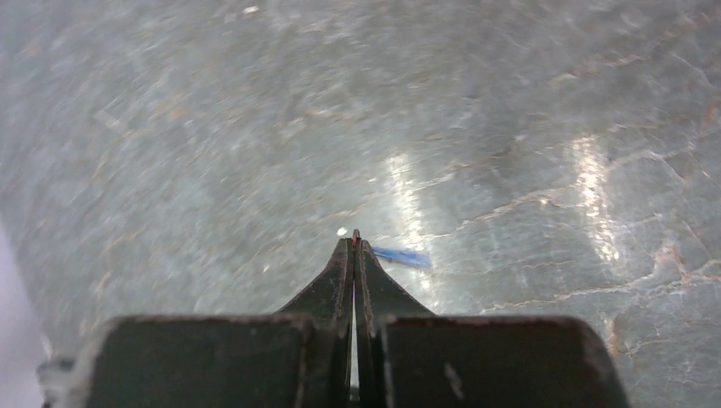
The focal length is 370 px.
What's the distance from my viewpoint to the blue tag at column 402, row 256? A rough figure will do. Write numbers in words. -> Thirty centimetres.
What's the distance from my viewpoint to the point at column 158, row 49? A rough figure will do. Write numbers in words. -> Thirty-six centimetres.
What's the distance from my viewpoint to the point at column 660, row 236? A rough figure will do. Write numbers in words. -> Twenty-two centimetres.
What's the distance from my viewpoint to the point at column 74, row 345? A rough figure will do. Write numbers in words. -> Fifty-eight centimetres.
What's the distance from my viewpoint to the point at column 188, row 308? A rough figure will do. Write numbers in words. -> Forty-three centimetres.
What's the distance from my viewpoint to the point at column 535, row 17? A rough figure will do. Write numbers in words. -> Twenty-two centimetres.
